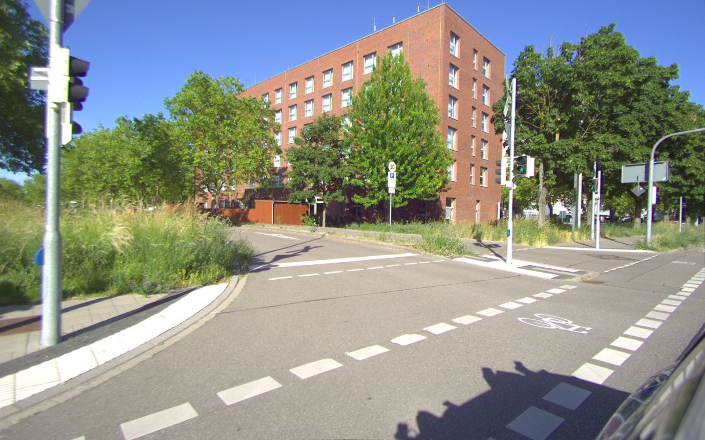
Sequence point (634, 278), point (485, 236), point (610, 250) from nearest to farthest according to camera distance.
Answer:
point (634, 278) < point (610, 250) < point (485, 236)

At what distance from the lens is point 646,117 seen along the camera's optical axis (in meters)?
22.0

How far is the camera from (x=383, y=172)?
24812mm

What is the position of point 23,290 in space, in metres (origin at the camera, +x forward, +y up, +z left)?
(5.55, -1.10, 4.94)

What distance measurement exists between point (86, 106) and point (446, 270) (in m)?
7.81

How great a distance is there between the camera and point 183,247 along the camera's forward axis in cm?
695

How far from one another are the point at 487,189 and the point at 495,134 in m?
6.62

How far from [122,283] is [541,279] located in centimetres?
867

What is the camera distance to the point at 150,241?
762 cm

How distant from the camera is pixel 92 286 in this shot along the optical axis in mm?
5950

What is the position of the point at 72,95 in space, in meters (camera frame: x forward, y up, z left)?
(3.77, 1.20, 2.85)

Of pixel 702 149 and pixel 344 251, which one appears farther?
pixel 702 149

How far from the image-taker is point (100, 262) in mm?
6935

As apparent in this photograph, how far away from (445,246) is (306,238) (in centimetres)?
599

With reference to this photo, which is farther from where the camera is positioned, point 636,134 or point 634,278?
point 636,134

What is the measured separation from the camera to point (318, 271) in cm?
836

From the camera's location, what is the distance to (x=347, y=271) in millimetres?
8395

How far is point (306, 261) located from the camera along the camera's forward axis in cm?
962

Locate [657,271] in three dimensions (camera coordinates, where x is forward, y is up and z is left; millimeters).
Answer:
(10081, -1478, -8566)

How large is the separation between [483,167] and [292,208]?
73.4 ft

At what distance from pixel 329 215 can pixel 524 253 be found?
72.7 feet

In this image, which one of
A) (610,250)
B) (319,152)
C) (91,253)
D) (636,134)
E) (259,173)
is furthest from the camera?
(259,173)

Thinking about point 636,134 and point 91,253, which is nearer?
point 91,253
